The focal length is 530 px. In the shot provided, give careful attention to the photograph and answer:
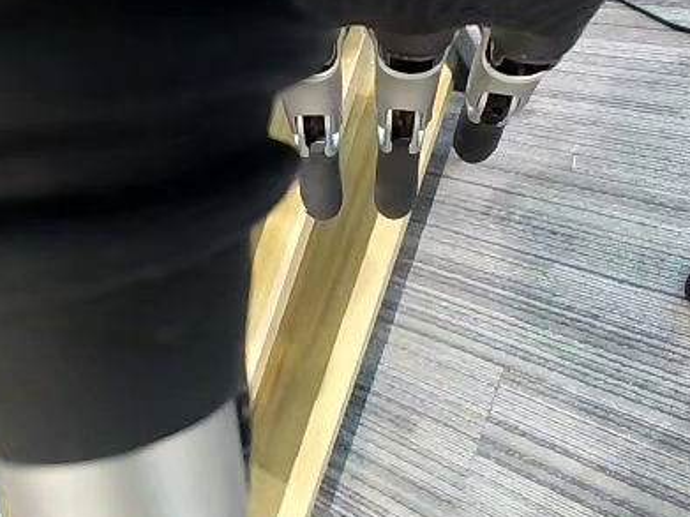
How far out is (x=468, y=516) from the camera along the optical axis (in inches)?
22.86

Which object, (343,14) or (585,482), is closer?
(343,14)

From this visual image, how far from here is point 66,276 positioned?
0.162ft

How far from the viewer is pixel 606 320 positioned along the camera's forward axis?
1.756ft

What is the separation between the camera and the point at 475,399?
1.928 feet

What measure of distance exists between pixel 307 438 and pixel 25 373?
1.784ft

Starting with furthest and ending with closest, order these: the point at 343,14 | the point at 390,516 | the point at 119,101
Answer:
the point at 390,516, the point at 343,14, the point at 119,101

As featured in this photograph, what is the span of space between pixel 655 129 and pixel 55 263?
601 millimetres

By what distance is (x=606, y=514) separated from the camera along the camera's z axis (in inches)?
20.60

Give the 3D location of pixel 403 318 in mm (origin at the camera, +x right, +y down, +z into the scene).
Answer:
(69, 70, 633)

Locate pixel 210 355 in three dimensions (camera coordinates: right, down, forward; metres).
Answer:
(-0.015, 0.011, 0.062)

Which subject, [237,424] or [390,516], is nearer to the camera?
[237,424]

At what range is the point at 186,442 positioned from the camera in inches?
2.46

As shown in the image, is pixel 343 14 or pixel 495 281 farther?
pixel 495 281

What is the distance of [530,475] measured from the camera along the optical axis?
0.56 meters

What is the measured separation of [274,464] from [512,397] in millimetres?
261

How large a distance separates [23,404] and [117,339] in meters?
0.01

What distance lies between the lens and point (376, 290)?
1.825ft

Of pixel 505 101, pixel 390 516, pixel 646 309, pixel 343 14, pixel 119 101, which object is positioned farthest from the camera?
pixel 390 516

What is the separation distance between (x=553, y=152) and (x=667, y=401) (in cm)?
27.2

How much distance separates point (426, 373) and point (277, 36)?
1.936ft

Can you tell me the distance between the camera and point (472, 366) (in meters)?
0.59

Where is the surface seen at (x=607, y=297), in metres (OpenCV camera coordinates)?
(0.267, 0.039, 0.536)
